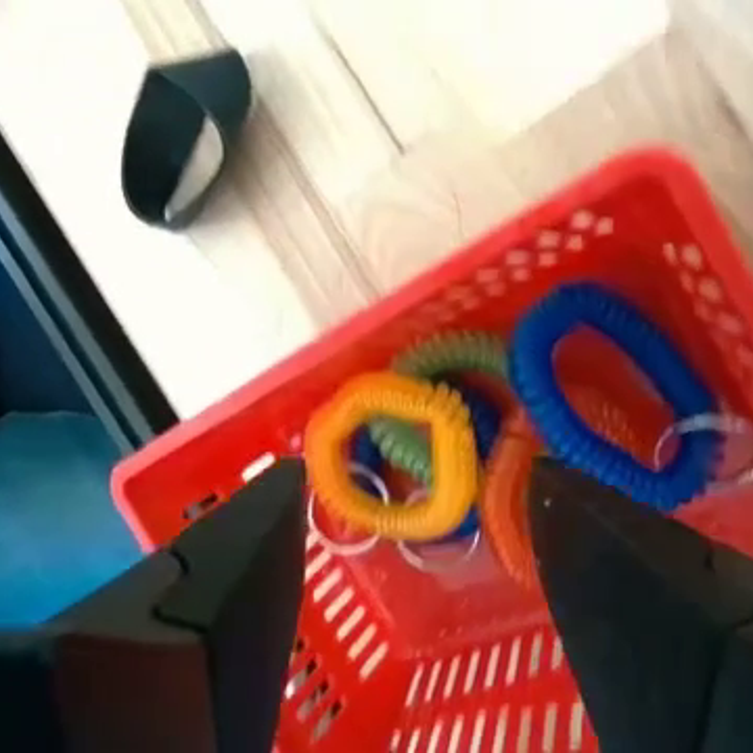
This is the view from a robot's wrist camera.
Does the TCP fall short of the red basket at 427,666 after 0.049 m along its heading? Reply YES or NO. YES.
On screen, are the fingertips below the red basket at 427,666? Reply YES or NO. NO.
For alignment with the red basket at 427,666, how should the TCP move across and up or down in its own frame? 0.010 m right and 0.104 m down.
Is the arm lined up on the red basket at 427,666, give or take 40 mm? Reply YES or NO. NO.
